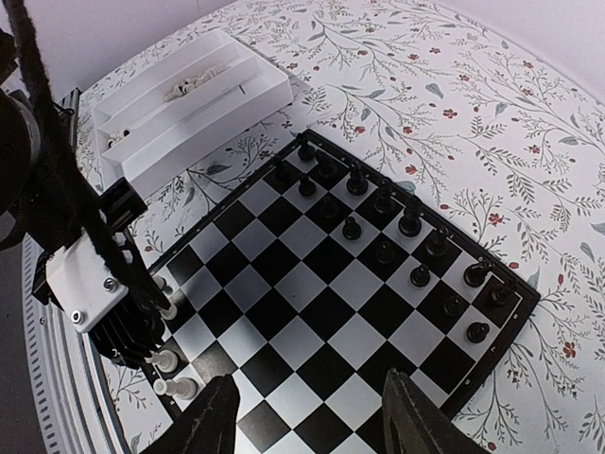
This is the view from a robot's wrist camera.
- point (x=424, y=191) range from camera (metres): 0.291
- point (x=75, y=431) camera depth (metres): 0.233
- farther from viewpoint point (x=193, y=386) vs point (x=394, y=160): point (x=394, y=160)
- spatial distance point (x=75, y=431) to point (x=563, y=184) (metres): 0.579
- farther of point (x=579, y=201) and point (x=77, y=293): point (x=579, y=201)
